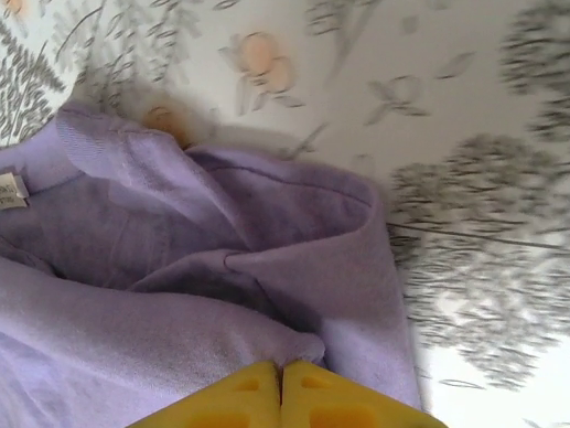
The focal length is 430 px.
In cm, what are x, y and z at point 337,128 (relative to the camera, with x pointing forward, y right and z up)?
(10.0, 1.2, 2.0)

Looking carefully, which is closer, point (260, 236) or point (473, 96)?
point (473, 96)

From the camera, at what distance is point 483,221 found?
9.1 centimetres

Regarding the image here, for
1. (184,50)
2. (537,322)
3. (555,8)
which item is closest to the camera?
(555,8)

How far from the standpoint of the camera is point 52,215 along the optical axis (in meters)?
0.171

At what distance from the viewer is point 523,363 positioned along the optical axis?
98 mm

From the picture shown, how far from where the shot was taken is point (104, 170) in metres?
0.134

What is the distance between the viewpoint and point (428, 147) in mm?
91

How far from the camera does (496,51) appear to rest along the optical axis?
0.078m

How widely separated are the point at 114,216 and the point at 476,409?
0.408ft

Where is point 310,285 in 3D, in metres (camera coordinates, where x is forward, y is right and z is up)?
(0.105, 0.006, -0.017)

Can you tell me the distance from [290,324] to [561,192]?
69 millimetres

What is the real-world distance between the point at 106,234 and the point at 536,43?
137 millimetres

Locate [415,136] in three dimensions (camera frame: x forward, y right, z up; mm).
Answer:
(91, 27, 16)

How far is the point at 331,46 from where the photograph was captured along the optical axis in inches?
3.69

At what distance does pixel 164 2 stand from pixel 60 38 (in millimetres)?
52

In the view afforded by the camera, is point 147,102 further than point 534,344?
Yes

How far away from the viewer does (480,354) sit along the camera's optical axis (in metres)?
0.102

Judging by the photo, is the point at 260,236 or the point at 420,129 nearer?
the point at 420,129

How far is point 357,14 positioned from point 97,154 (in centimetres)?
8.6

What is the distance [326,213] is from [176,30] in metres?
0.063

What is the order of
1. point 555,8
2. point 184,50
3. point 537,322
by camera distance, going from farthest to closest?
1. point 184,50
2. point 537,322
3. point 555,8

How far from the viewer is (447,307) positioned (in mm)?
103
